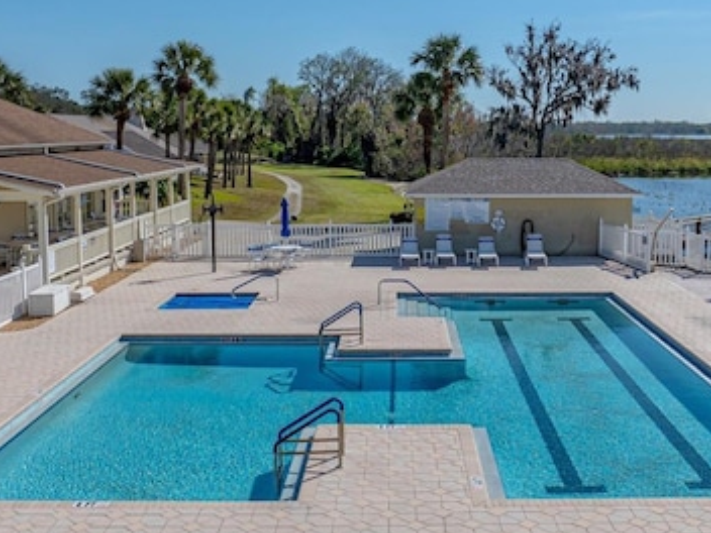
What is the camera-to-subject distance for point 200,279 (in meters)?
21.7

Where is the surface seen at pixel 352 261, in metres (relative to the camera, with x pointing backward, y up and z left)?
(-24.20, 0.18, 0.06)

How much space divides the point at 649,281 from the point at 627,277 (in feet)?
2.31

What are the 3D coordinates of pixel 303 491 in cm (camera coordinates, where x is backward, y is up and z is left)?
(-901, -247, 55)

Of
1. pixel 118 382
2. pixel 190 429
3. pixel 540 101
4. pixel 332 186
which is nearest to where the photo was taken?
pixel 190 429

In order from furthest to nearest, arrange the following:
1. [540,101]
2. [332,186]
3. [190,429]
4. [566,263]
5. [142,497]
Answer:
[332,186]
[540,101]
[566,263]
[190,429]
[142,497]

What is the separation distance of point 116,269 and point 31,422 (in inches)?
453

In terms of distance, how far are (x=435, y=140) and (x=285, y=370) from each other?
43.9 meters

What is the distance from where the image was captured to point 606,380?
13728mm

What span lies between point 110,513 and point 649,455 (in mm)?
6763

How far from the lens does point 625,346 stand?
51.4ft

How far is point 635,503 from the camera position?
845 cm

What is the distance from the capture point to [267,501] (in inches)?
349

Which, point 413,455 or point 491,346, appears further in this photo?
point 491,346

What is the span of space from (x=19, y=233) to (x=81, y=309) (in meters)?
5.19

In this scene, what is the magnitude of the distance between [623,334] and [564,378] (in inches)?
132

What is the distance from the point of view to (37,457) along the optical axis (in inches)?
433

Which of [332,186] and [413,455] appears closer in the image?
[413,455]

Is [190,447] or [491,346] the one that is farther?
[491,346]

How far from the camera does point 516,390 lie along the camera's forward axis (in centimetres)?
1333

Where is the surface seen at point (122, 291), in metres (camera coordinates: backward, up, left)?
(-20.20, -0.59, 5.75)

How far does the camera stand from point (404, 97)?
40.8 metres

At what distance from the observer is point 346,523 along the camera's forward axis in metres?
8.10
